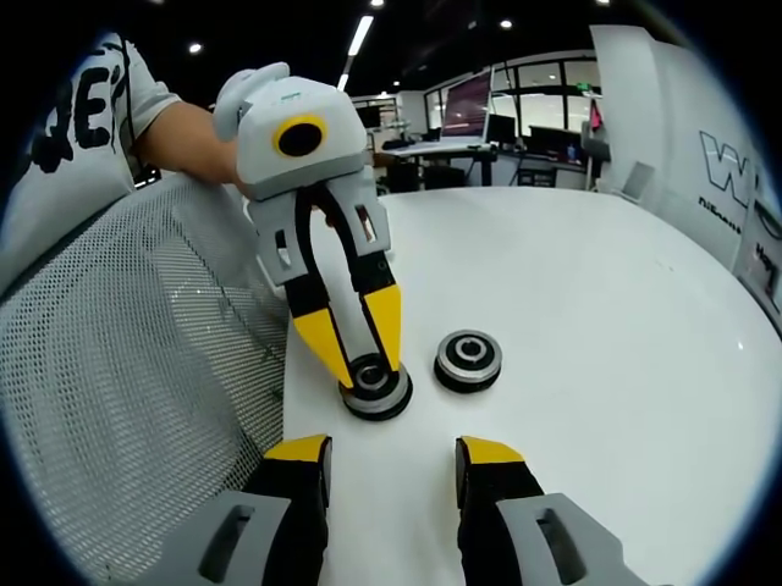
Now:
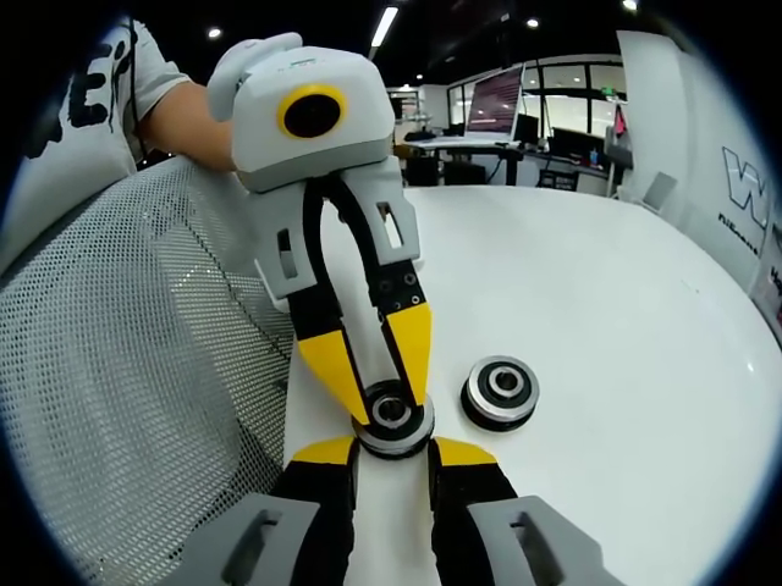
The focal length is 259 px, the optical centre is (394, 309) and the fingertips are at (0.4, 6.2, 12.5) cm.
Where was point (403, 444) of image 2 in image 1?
[383, 404]
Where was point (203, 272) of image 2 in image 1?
[199, 281]
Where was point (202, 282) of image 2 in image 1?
[198, 289]
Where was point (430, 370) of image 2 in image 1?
[402, 340]
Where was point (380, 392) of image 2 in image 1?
[362, 363]
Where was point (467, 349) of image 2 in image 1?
[438, 327]
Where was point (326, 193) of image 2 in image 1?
[314, 201]
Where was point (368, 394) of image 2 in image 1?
[352, 365]
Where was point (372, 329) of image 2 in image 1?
[355, 312]
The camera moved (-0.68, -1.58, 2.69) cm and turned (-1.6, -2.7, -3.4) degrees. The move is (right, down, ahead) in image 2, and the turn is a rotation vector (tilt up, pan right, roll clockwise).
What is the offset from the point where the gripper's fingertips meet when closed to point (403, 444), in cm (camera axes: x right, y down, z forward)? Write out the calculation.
In image 1: (383, 404)
Lens distortion: too large to triangulate
Depth: about 11.0 cm
Right of the camera: about 0.4 cm
Down from the camera: about 6.3 cm
Offset = (right, down, depth) - fingertips = (0.4, 6.3, 11.0) - (0.4, 6.2, 12.5) = (0.0, 0.1, -1.5) cm
If I closed now, would that point be between the fingertips? yes
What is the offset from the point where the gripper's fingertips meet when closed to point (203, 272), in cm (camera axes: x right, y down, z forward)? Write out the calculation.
In image 1: (199, 281)
Lens distortion: too large to triangulate
Depth: about 16.0 cm
Right of the camera: about -14.9 cm
Down from the camera: about -2.9 cm
Offset = (right, down, depth) - fingertips = (-14.9, -2.9, 16.0) - (0.4, 6.2, 12.5) = (-15.3, -9.1, 3.5) cm
If I closed now, would that point be between the fingertips? no
